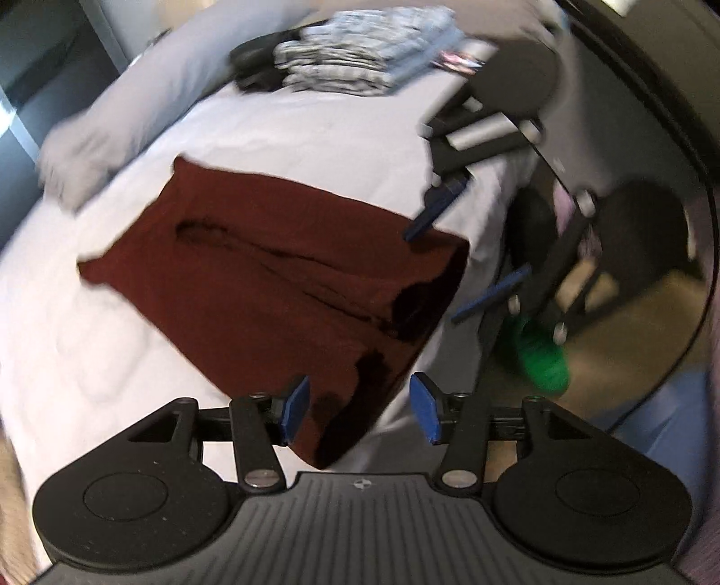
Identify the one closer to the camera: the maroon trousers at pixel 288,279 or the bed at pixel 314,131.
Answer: The maroon trousers
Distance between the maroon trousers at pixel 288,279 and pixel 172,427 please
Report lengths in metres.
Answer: 0.153 metres
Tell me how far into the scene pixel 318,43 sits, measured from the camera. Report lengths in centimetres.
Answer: 42.7 centimetres
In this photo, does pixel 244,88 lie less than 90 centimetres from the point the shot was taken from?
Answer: Yes
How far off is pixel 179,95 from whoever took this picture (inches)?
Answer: 24.6 inches
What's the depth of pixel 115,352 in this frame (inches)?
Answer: 10.5 inches
